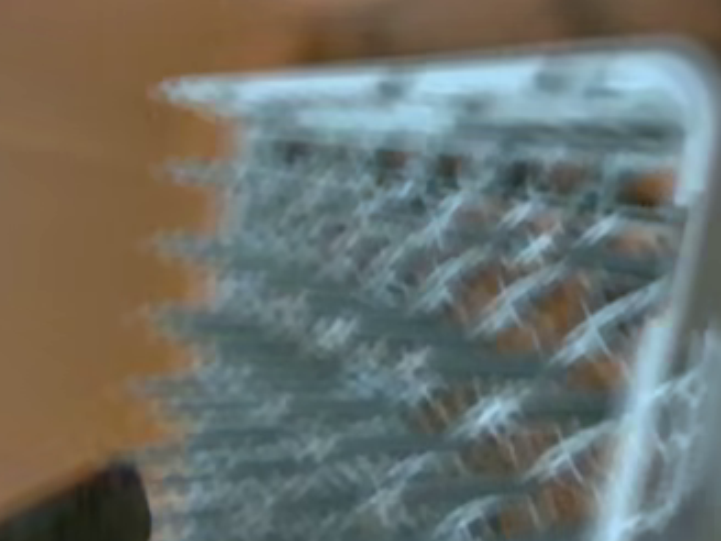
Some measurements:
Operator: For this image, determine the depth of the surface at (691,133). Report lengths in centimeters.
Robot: 17.8cm
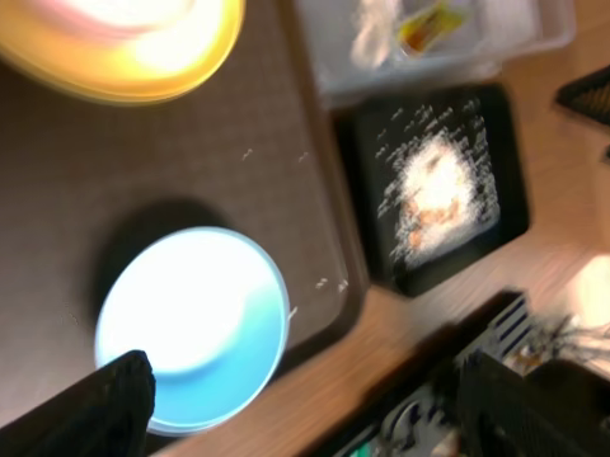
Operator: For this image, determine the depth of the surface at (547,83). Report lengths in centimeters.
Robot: 63.0cm
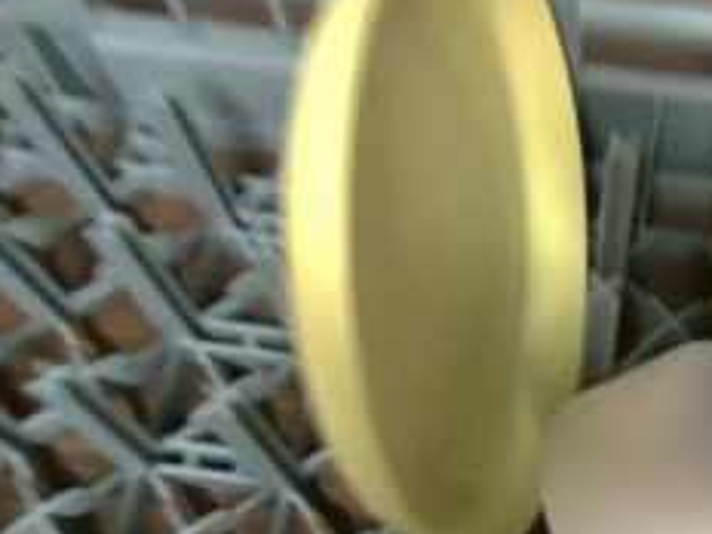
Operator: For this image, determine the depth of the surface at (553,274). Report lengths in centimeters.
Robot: 35.5cm
